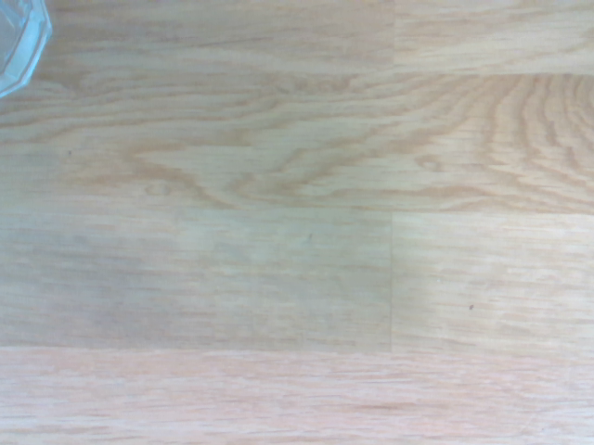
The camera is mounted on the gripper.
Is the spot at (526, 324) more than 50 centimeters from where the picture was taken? no
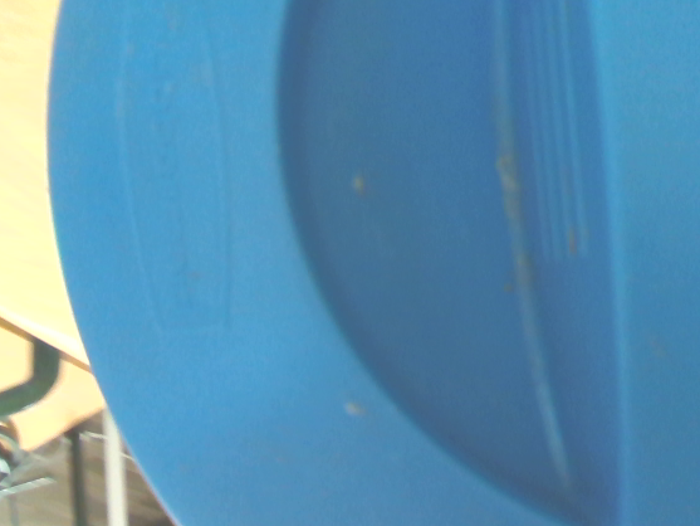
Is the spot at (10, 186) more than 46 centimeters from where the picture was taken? no
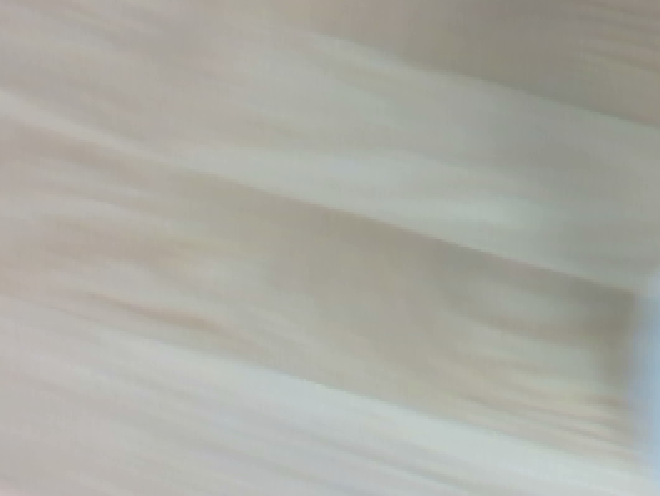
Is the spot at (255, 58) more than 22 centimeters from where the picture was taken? yes
